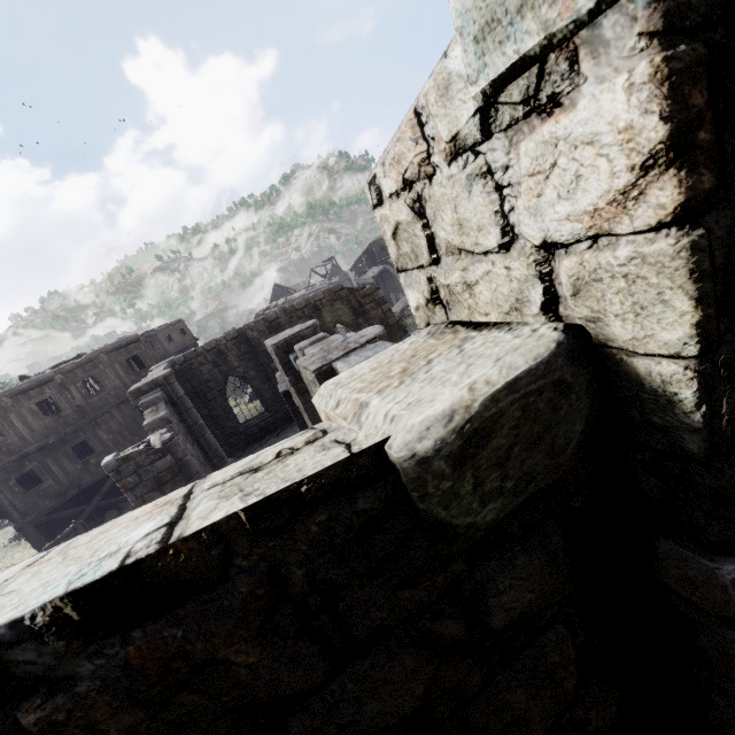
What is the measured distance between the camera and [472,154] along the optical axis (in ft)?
3.77

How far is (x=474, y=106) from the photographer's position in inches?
41.8

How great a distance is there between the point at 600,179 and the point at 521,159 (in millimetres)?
230

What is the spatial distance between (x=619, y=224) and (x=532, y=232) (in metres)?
0.25

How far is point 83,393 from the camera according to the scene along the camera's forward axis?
19.7 m

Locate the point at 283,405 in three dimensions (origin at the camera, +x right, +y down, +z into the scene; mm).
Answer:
(-4841, 2207, 21078)

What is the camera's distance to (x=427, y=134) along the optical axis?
1.27 m

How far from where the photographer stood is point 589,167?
2.89 ft

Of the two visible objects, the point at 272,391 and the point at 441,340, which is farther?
the point at 272,391

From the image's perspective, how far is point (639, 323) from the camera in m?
0.97

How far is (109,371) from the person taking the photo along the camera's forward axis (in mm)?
20609

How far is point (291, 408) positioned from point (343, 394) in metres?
13.4

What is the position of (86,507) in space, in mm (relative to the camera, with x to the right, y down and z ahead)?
(-14828, 7368, 19406)

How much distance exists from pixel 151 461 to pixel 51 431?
13953mm

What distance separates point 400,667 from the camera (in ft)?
3.66

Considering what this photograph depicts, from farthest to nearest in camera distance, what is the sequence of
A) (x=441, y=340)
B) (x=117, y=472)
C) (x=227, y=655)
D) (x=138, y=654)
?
(x=117, y=472) → (x=441, y=340) → (x=227, y=655) → (x=138, y=654)

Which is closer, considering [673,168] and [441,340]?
[673,168]

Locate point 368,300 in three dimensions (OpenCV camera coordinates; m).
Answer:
(0.03, -4.05, 22.16)

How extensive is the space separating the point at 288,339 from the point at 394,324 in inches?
528

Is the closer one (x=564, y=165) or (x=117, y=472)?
(x=564, y=165)

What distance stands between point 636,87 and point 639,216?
253 mm

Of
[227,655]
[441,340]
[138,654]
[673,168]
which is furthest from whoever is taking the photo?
[441,340]

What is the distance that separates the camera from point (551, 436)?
43.7 inches
